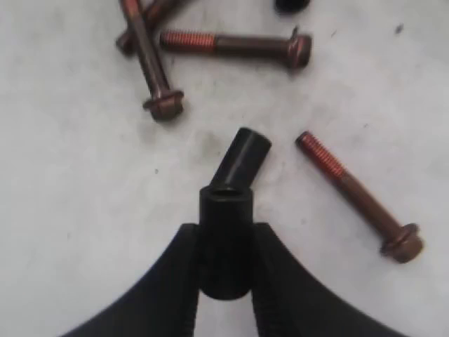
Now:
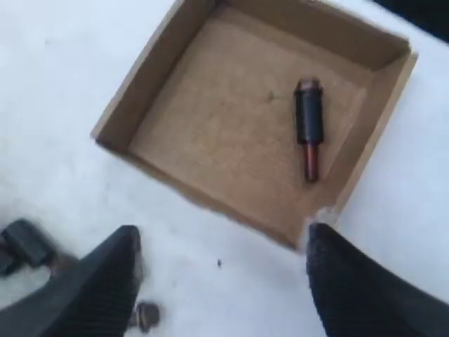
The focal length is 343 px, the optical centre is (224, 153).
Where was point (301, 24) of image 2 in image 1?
out of view
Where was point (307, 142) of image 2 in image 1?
out of view
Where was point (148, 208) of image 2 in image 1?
out of view
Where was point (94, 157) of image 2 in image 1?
out of view
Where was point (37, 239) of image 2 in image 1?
out of view
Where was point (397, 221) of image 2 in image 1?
out of view
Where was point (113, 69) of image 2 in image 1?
out of view
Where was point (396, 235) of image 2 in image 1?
out of view
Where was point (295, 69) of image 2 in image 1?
out of view
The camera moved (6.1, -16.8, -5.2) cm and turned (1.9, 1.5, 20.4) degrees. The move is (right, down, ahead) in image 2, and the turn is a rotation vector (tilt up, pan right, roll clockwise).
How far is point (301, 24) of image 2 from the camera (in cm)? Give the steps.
In image 1: out of view, so can't triangulate
Estimated depth ≈ 25.9 cm
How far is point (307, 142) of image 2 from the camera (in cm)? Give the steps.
In image 1: out of view, so can't triangulate
Estimated depth ≈ 23.9 cm
